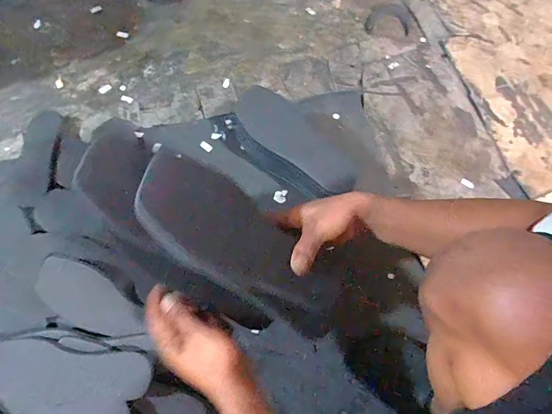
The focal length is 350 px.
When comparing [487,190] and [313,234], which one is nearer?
[313,234]

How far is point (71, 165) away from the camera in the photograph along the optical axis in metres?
0.66

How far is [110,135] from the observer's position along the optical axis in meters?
0.68

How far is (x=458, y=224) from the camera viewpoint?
1.340 feet

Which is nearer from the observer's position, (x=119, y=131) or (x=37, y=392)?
(x=37, y=392)

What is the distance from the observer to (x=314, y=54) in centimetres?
77.9

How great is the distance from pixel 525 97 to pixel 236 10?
2.216 feet

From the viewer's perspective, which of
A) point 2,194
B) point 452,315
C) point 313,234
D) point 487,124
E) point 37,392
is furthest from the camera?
point 487,124

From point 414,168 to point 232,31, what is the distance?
1.662 ft

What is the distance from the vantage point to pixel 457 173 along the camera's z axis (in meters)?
0.69

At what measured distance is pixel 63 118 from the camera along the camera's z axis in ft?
2.32

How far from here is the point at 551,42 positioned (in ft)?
2.54

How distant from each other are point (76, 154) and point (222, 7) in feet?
1.57

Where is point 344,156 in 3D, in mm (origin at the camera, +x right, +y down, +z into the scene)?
(139, -103, 697)

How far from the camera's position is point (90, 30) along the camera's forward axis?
79.9 cm

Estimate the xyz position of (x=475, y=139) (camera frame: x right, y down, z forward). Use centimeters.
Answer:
(41.0, -13.9, 70.9)

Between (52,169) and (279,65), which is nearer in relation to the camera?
(52,169)

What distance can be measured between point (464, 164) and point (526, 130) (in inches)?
6.18

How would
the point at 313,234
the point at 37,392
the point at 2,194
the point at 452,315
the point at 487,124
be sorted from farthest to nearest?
the point at 487,124
the point at 2,194
the point at 37,392
the point at 313,234
the point at 452,315

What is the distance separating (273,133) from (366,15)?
0.41m

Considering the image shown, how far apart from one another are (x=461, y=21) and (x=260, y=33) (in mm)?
463

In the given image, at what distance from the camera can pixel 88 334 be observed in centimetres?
52.2

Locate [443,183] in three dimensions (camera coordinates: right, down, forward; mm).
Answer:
(330, -46, 682)
